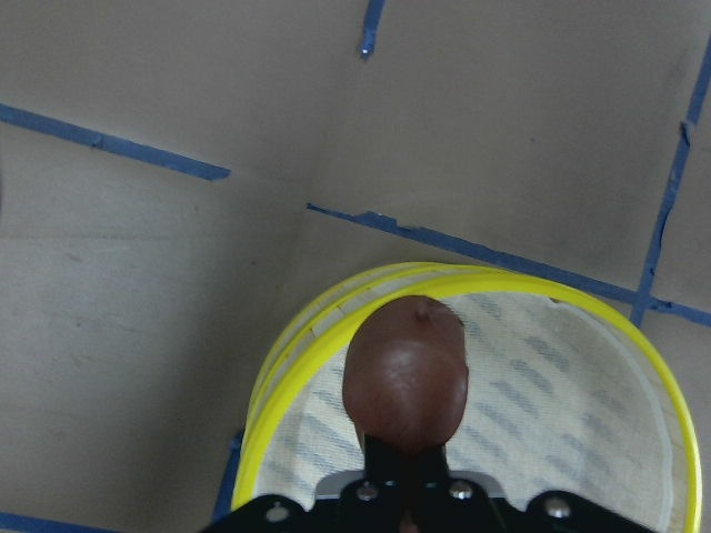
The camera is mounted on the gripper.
3D distance between point (x=497, y=113) and point (x=179, y=89): 207 millimeters
depth offset point (x=358, y=90) relative to point (x=376, y=472): 208 millimeters
point (x=179, y=89) depth estimate: 317 millimeters
point (x=376, y=472)–point (x=358, y=90) distance: 266 millimeters
camera range to point (x=491, y=74): 347 millimeters
distance from point (x=673, y=57) to point (x=461, y=187): 185 millimeters
point (x=461, y=187) depth (from camera): 347 millimeters
sensor-to-point (x=497, y=113) distance: 349 millimeters
